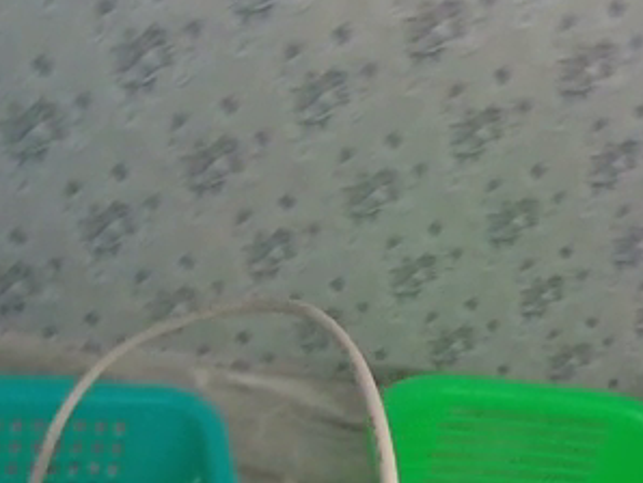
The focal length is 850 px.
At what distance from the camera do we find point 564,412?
1.923 ft

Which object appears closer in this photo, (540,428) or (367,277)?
(540,428)

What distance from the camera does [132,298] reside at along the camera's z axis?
2.090ft

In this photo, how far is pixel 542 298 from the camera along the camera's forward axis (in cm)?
69.4

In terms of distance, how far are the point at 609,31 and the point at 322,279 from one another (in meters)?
0.27

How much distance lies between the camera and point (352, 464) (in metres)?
0.61

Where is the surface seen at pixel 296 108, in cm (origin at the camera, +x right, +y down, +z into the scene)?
(-1.6, -8.8, 56.5)

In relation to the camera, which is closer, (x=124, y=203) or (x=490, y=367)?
(x=124, y=203)

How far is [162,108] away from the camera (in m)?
0.55

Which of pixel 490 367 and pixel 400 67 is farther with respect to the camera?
pixel 490 367

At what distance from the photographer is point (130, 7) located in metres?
0.51

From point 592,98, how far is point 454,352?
246 mm

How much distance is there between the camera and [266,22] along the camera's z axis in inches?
20.83

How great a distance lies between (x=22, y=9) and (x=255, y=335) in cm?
29.5

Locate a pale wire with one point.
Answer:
(372,391)

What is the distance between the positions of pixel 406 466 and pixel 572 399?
12.9cm

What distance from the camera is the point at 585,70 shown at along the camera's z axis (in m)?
0.58

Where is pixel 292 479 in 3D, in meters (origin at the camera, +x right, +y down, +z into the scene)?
(-0.019, 0.165, 0.590)
